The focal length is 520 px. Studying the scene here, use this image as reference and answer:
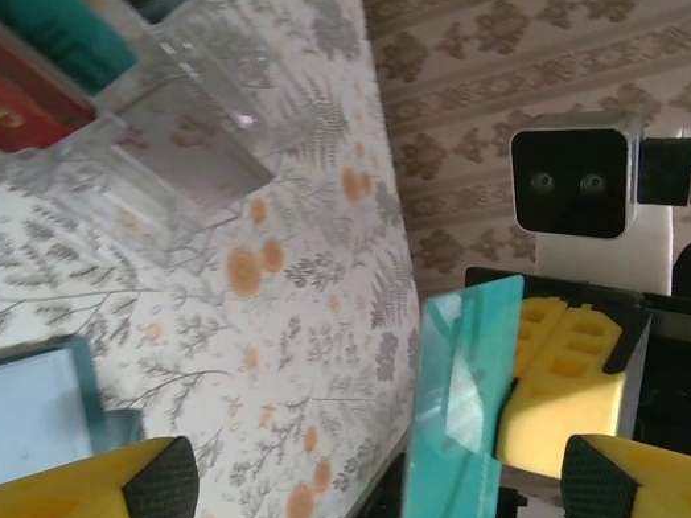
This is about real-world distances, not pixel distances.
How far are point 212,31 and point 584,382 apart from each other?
14.86 inches

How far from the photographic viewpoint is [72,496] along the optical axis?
7.1 centimetres

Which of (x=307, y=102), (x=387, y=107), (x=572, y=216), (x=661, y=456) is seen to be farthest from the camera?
(x=387, y=107)

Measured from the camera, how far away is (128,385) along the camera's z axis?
0.30 metres

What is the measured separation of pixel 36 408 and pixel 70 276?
0.07 meters

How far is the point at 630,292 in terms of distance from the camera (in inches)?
6.99

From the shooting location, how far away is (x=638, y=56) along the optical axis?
23.45 inches

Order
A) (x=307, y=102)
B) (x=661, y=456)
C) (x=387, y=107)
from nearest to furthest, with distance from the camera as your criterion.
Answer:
(x=661, y=456), (x=307, y=102), (x=387, y=107)

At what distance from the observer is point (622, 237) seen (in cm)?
18.7

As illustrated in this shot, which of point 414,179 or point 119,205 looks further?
point 414,179

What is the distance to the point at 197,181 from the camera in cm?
30.7

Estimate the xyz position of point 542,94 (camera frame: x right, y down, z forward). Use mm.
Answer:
(253, -212, 654)

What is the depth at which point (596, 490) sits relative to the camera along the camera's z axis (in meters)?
0.08

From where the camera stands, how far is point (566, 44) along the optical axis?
630 mm

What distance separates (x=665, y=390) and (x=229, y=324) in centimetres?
28.3

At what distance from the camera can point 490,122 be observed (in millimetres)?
690

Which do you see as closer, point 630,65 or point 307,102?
point 307,102

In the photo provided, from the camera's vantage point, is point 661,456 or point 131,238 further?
point 131,238

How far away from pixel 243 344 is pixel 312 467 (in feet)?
0.46

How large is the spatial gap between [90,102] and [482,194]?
1.865 ft

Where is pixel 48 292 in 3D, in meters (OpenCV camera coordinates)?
(-0.150, 0.017, 0.265)

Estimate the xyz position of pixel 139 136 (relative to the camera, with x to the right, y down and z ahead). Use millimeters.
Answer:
(-107, -64, 274)

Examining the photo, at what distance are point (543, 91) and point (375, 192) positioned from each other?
0.836 feet
